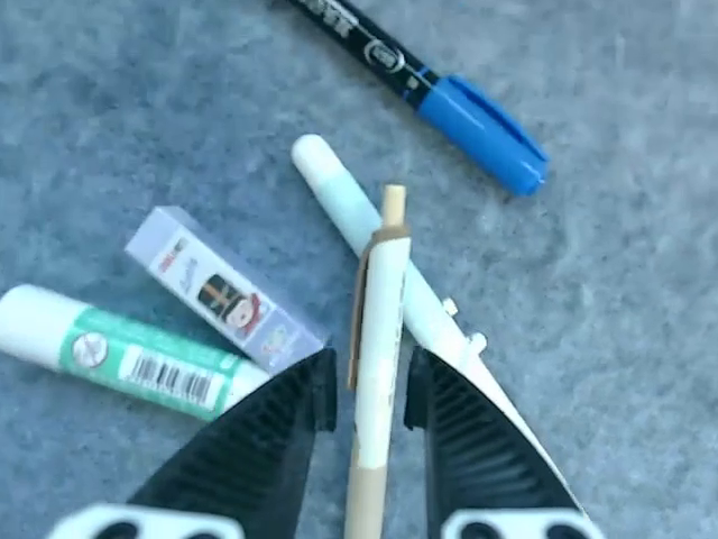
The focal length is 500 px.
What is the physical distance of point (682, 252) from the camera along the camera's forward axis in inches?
5.90

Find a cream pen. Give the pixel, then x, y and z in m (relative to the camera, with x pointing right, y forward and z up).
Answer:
(378, 304), at (0.002, 0.128, -0.009)

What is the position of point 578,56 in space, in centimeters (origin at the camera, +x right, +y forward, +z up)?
(6.0, 14.9, 6.2)

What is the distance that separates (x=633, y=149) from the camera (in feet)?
0.489

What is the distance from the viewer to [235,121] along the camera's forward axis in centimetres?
15.1

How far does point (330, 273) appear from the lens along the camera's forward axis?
15.2cm

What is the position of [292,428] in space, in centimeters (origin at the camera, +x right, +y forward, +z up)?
(-1.6, 10.0, -3.1)

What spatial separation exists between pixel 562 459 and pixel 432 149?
10.2 centimetres

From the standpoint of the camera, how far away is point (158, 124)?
5.95 inches

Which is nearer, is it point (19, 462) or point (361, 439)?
point (361, 439)

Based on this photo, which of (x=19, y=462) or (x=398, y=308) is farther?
(x=19, y=462)

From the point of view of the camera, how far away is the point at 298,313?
0.146 metres

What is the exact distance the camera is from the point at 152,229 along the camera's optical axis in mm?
137

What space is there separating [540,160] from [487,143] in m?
0.016

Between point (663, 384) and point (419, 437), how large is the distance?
0.075 meters

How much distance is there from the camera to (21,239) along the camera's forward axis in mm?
154

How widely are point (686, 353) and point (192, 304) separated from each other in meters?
0.144

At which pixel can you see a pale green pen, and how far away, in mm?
(342, 202), 145 mm
